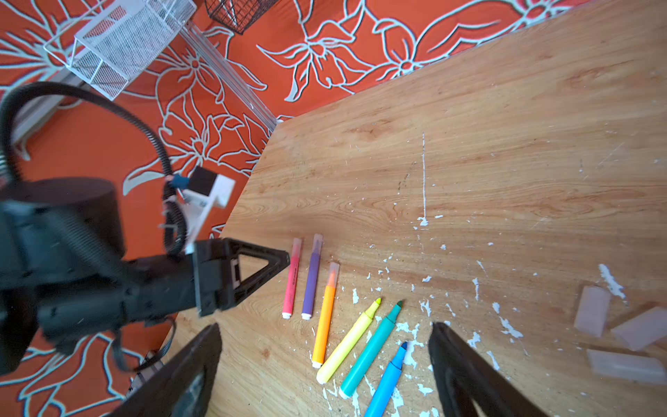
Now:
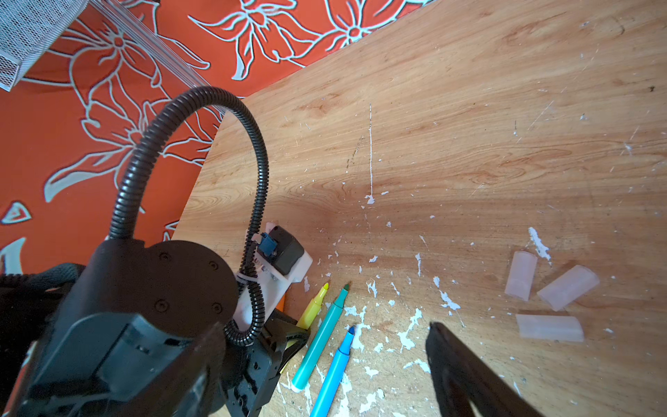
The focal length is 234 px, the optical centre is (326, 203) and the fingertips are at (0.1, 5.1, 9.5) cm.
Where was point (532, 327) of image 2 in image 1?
[606, 364]
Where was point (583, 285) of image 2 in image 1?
[663, 328]
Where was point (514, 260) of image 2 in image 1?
[584, 295]
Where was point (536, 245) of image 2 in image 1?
[608, 282]
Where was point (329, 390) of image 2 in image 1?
[379, 403]
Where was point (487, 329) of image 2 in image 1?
[555, 361]
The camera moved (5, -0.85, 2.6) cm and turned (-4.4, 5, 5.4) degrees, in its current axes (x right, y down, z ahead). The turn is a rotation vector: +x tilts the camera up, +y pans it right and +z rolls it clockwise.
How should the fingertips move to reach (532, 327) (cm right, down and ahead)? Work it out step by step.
In image 1: (606, 364)
Lens distortion: small
Corrected for the turn = (606, 364) rotated by (4.4, -5, -5.4) degrees = (562, 304)
Shift in x = 562 - 532 = 30 px
Pixels from centre = 562 - 326 = 236 px
Depth = (focal length · move right - pixels from centre · move ahead) / shift = (234 · 5 - 236 · 2.6) / 30 = (1170 - 613.6) / 30 = 556.4 / 30 = 18.5 cm
Right of the camera ≈ 16.3 cm
Down from the camera ≈ 9.1 cm
Offset = (right, down, depth) - fingertips = (16.3, 9.1, 18.5) - (0.1, 5.1, 9.5) = (16.2, 4.0, 9.0) cm
If I closed now, would that point be between the fingertips? no
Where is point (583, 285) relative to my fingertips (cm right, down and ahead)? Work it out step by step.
In image 1: (663, 328)
Lens distortion: small
Corrected for the turn = (663, 328) rotated by (4.4, -5, -5.4) degrees = (607, 267)
Shift in x = 607 - 583 = 24 px
Pixels from centre = 607 - 326 = 281 px
Depth = (focal length · move right - pixels from centre · move ahead) / shift = (234 · 5 - 281 · 2.6) / 24 = (1170 - 730.6) / 24 = 439.4 / 24 = 18.3 cm
Right of the camera ≈ 20.2 cm
Down from the camera ≈ 6.0 cm
Offset = (right, down, depth) - fingertips = (20.2, 6.0, 18.3) - (0.1, 5.1, 9.5) = (20.1, 0.9, 8.8) cm
If I closed now, would that point be between the fingertips? no
